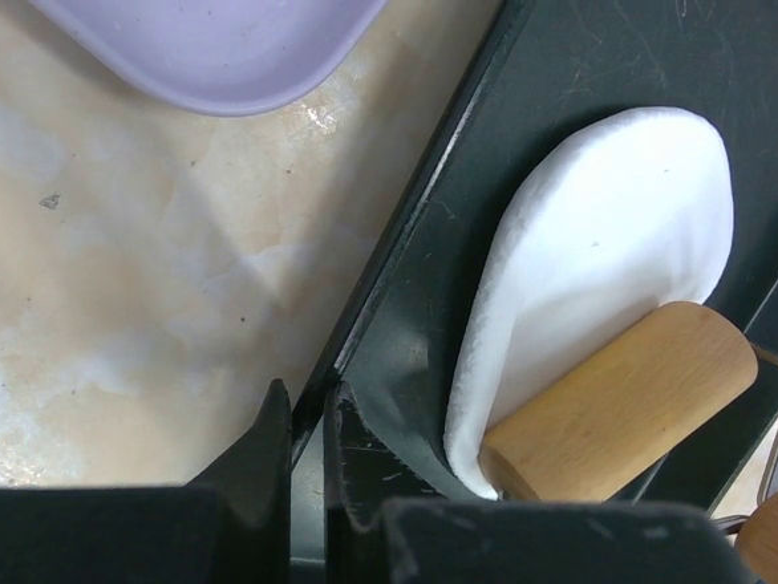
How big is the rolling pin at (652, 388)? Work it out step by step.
Physical span ≈ 9.8 cm
Edges: (507, 493), (736, 328)
Span in pixels = sqrt((736 - 507)^2 + (493 - 328)^2) = 282 px
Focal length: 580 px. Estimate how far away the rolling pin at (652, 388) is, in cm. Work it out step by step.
Distance from the camera = focal length * physical span / span in pixels = 580 * 9.8 / 282 = 20.2 cm
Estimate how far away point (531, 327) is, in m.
0.19
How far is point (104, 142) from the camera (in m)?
0.13
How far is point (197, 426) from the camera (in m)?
0.16
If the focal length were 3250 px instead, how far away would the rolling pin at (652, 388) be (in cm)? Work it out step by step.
Distance from the camera = focal length * physical span / span in pixels = 3250 * 9.8 / 282 = 112.9 cm
